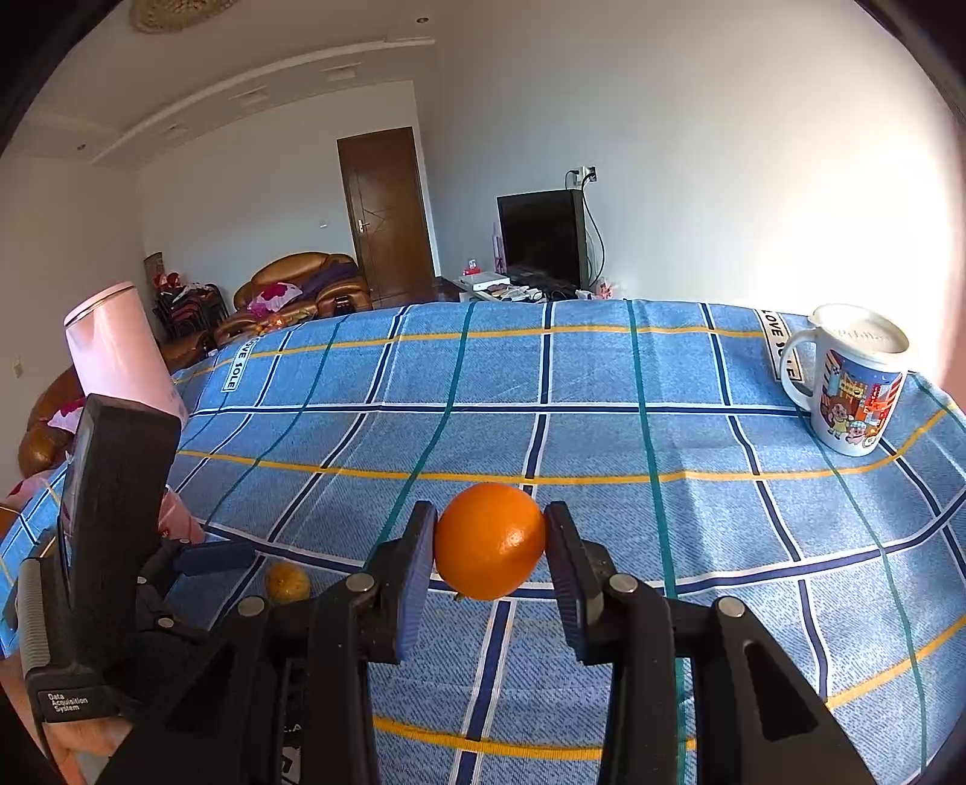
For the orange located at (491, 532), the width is 3.3 cm.
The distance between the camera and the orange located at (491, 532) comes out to 10.6 cm.
